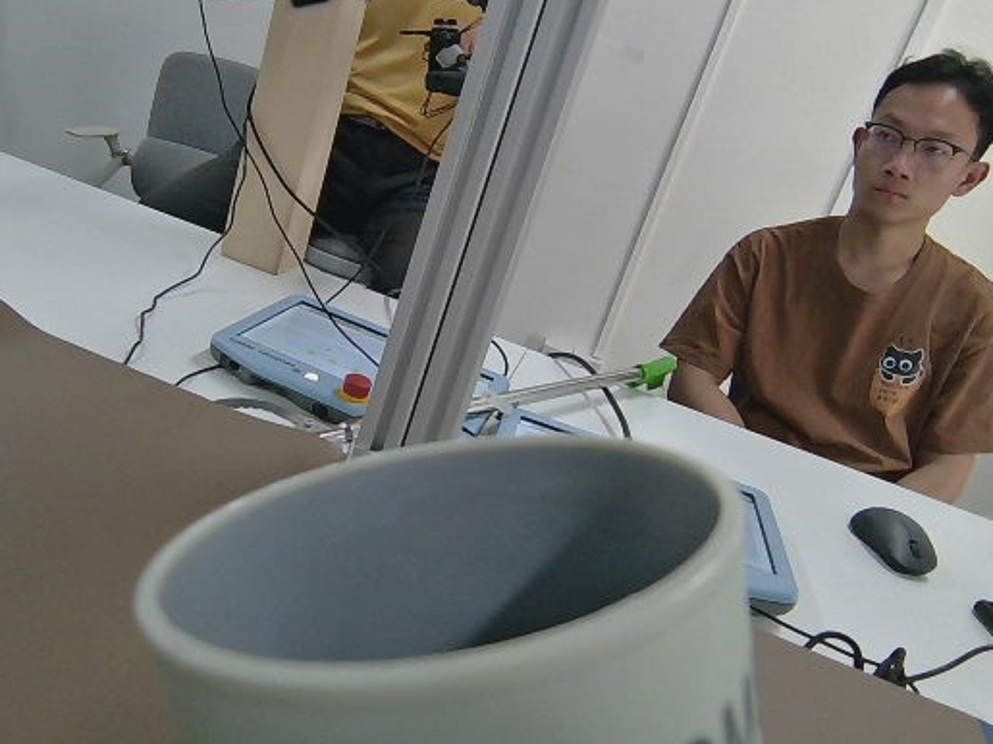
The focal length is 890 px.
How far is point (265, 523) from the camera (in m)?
0.150
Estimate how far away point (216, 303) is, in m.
1.123
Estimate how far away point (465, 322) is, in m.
0.559
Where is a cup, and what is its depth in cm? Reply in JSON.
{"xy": [486, 625], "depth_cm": 16.3}
